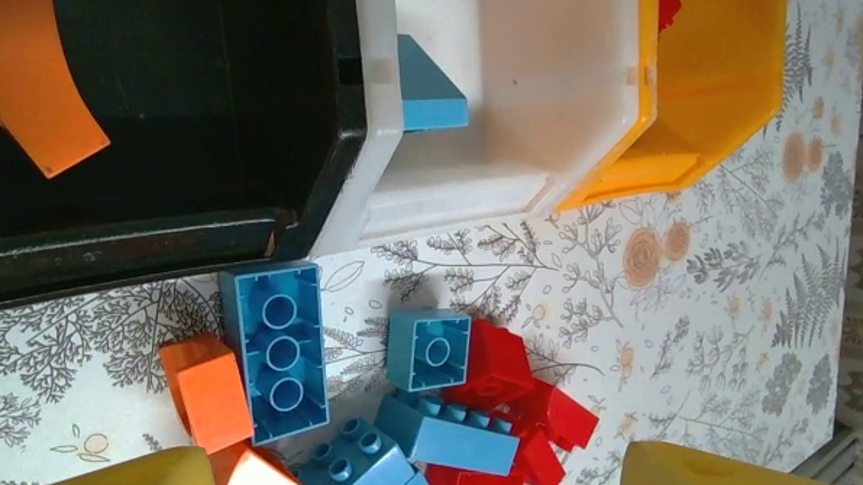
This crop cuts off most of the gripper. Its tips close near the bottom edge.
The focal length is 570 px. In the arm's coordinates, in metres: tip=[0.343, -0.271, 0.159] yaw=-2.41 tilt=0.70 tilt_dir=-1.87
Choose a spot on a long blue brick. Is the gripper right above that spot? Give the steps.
Long blue brick: at (275, 349)
Where the gripper would land: (194, 323)
Offset right in the picture ≈ 0.026 m
Offset up in the picture ≈ -0.011 m
Picture right, in the arm's axes = (cos(yaw), sin(yaw)) = (cos(-2.41), sin(-2.41)) = (-0.744, -0.668)
Picture up, in the arm's axes = (-sin(yaw), cos(yaw)) = (0.668, -0.744)
Move = offset right · picture right + offset up · picture up = 0.026 · (-0.744, -0.668) + (-0.011) · (0.668, -0.744) = (-0.027, -0.009) m
New position = tip + move = (0.343, -0.271) + (-0.027, -0.009) = (0.316, -0.280) m
Length of the move = √((-0.027)² + (-0.009)²) = 0.028 m
Lined up (within 0.02 m)? 0.028 ≥ 0.02, so no
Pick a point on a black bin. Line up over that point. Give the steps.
Black bin: at (157, 241)
Where the gripper would land: (194, 323)
Offset right in the picture ≈ -0.019 m
Offset up in the picture ≈ 0.034 m
Picture right, in the arm's axes = (cos(yaw), sin(yaw)) = (cos(-2.41), sin(-2.41)) = (-0.744, -0.668)
Picture up, in the arm's axes = (-sin(yaw), cos(yaw)) = (0.668, -0.744)
Move = offset right · picture right + offset up · picture up = -0.019 · (-0.744, -0.668) + 0.034 · (0.668, -0.744) = (0.037, -0.013) m
New position = tip + move = (0.343, -0.271) + (0.037, -0.013) = (0.380, -0.284) m
Length of the move = √(0.037² + (-0.013)²) = 0.039 m
Lined up before the move (within 0.02 m)? 0.039 ≥ 0.02, so no
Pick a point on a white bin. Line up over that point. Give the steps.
White bin: at (446, 190)
Where the gripper would land: (194, 323)
Offset right in the picture ≈ 0.082 m
Offset up in the picture ≈ 0.047 m
Picture right, in the arm's axes = (cos(yaw), sin(yaw)) = (cos(-2.41), sin(-2.41)) = (-0.744, -0.668)
Picture up, in the arm's axes = (-sin(yaw), cos(yaw)) = (0.668, -0.744)
Move = offset right · picture right + offset up · picture up = 0.082 · (-0.744, -0.668) + 0.047 · (0.668, -0.744) = (-0.030, -0.090) m
New position = tip + move = (0.343, -0.271) + (-0.030, -0.090) = (0.313, -0.361) m
Length of the move = √((-0.030)² + (-0.090)²) = 0.095 m
Lined up before the move (within 0.02 m)? 0.095 ≥ 0.02, so no
